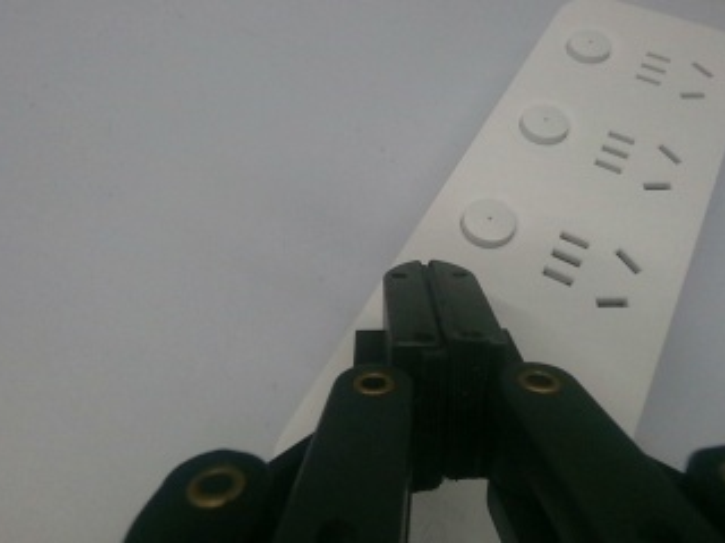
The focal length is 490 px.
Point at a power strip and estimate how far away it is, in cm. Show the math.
Pixel: (567, 213)
Opposite edges: (492, 112), (695, 245)
Size in the image = √((695 - 492)² + (245 - 112)²) = 243 px
Actual size ≈ 7.1 cm
Depth = focal length · actual size / size in the image = 490 · 7.1 / 243 = 14.3 cm
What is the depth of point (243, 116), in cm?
20.3
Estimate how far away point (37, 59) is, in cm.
22.4
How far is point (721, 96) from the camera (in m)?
0.16
